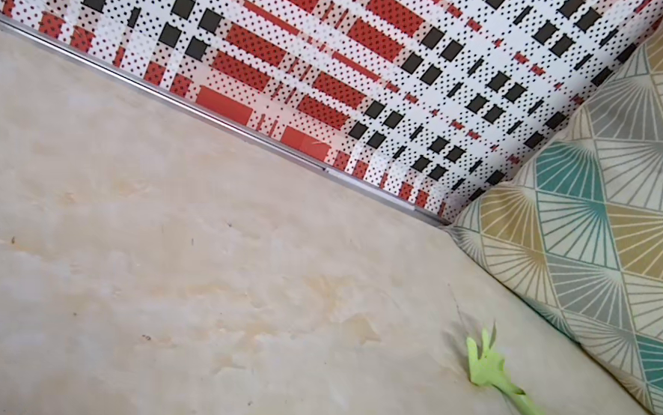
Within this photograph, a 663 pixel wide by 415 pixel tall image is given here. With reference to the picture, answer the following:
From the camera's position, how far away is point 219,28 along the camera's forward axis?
52.6 cm

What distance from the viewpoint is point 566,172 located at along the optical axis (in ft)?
2.073

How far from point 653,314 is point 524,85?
0.928 ft

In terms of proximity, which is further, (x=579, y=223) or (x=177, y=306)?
(x=579, y=223)

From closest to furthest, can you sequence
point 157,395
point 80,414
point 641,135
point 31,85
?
1. point 80,414
2. point 157,395
3. point 31,85
4. point 641,135

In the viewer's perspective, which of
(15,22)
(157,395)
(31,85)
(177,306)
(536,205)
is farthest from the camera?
(536,205)

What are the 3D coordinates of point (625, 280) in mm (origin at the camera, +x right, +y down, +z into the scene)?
(318, 77, 605)

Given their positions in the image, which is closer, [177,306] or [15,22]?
[177,306]

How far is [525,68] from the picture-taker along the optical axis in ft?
2.108

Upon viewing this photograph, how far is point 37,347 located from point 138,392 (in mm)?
61

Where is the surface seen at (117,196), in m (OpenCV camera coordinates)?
(-0.164, -0.008, 0.367)

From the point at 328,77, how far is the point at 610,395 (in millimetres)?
495

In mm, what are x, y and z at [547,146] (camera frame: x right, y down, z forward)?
(263, -70, 673)

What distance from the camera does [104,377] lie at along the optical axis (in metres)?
0.270

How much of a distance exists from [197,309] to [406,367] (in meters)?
0.200

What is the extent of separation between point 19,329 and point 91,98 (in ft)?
0.757

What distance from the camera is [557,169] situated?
64.2 cm

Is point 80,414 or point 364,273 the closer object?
point 80,414

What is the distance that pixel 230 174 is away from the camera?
1.558 ft

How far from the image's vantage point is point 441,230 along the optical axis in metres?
0.689

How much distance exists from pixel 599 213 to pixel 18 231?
1.897 ft

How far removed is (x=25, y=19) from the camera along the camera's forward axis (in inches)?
18.43

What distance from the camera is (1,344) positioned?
0.245 m
